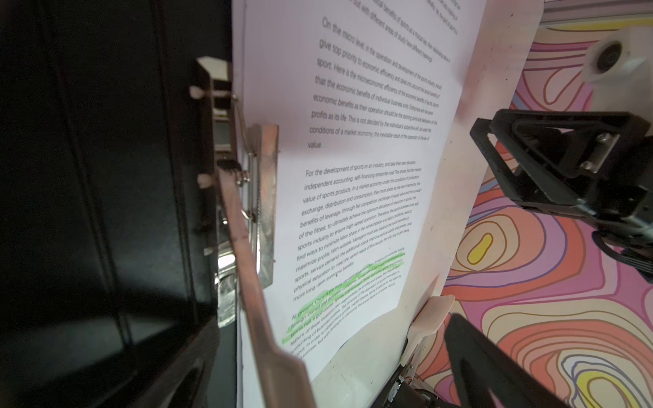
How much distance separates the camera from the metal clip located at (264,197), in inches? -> I'd estimate 3.8 inches.
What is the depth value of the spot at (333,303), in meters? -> Maybe 0.176 meters.
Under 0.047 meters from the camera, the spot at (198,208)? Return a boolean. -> false
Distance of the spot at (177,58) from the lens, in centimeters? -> Around 6.3 centimeters.
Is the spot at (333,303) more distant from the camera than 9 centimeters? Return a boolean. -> true
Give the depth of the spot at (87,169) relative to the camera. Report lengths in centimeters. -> It's about 5.7 centimeters away.
